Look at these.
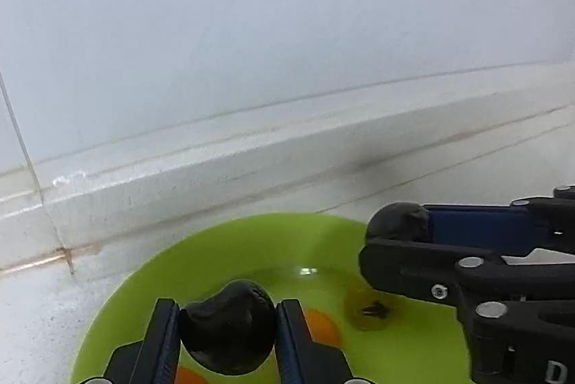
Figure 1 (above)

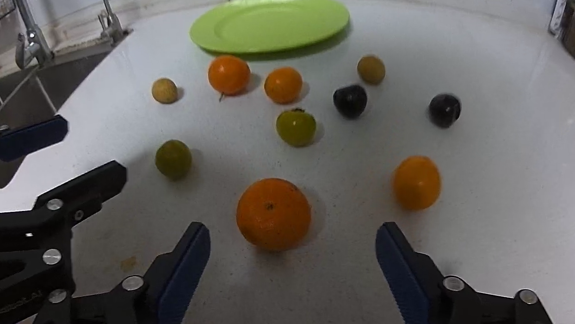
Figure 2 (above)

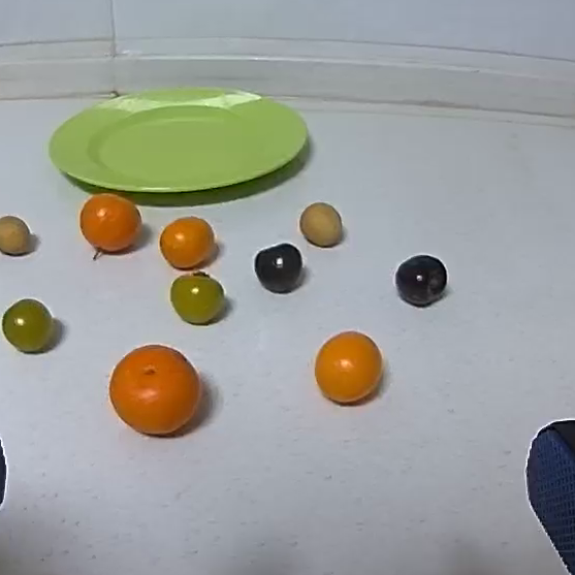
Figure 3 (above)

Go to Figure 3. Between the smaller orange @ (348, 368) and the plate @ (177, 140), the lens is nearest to the smaller orange.
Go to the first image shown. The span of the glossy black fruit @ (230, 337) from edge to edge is 26 mm.
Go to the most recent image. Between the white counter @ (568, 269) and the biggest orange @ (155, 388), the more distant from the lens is the white counter.
